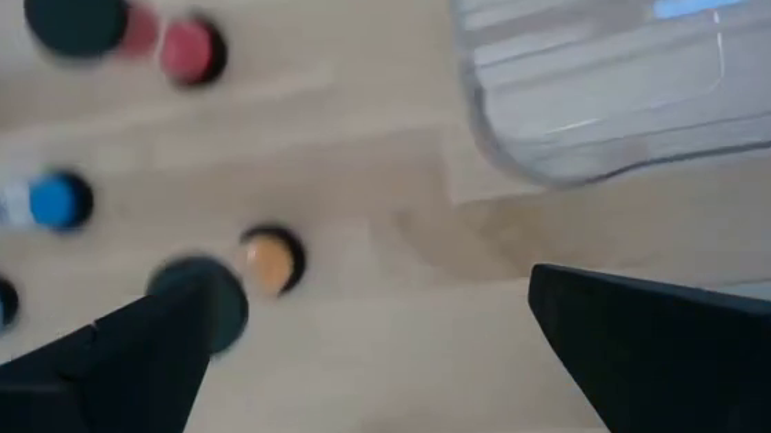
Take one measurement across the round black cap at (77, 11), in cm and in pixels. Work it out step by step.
Physical span ≈ 4.3 cm
Edge pixels: (25, 11), (127, 11)
Span in pixels = 127 - 25 = 102 px
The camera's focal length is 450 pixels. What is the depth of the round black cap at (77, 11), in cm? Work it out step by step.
Distance from the camera = focal length × physical span / span in pixels = 450 × 4.3 / 102 = 19.0 cm
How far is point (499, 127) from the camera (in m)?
0.247
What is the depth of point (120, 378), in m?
0.066
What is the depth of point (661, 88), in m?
0.229
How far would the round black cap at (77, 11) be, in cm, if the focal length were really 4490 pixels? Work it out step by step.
Distance from the camera = focal length × physical span / span in pixels = 4490 × 4.3 / 102 = 189.3 cm
